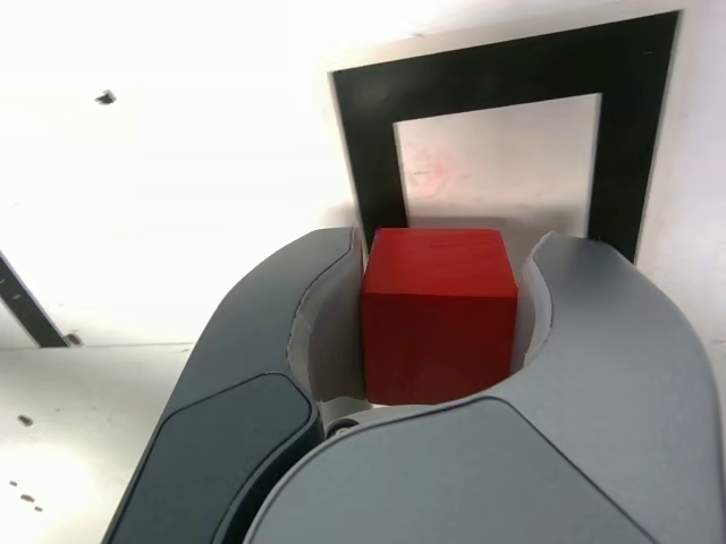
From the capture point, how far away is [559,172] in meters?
0.15

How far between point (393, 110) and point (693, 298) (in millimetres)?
132

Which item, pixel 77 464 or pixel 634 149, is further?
pixel 77 464

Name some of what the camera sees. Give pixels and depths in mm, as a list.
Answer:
- red cube (436,313): 110 mm

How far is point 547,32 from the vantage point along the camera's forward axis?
12.4 centimetres

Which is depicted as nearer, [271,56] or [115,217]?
[271,56]

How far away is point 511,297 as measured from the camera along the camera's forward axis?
10.6 centimetres

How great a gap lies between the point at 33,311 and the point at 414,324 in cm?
21.0

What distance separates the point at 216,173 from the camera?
6.45 inches

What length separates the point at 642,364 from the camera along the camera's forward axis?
0.214 feet

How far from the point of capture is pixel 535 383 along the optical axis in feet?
0.21

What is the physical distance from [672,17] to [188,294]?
0.647ft

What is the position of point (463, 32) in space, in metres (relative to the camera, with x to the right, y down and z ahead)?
(0.030, -0.070, 0.127)

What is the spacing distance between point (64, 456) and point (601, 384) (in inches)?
14.04

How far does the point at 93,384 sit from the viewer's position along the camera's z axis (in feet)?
0.82

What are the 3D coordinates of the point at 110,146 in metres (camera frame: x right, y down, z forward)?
(-0.093, -0.047, 0.164)

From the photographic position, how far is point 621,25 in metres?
0.12
